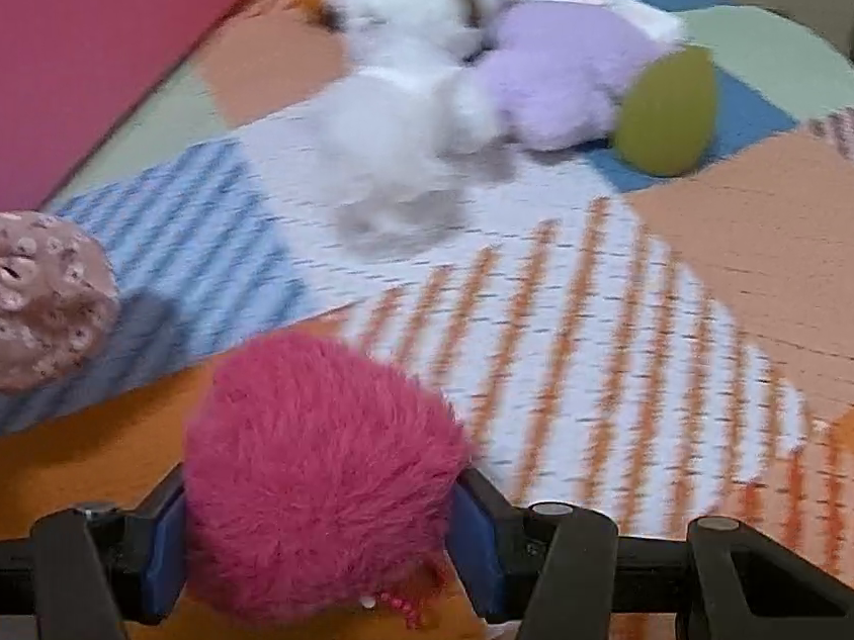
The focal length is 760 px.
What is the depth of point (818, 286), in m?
0.223
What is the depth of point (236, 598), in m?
0.120
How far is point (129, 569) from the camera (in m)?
0.095
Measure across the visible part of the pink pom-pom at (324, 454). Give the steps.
Real span ≈ 5.2 cm
Opposite edges: (273, 623), (357, 348)
Span in pixels = √((357 - 273)² + (623 - 348)²) = 288 px
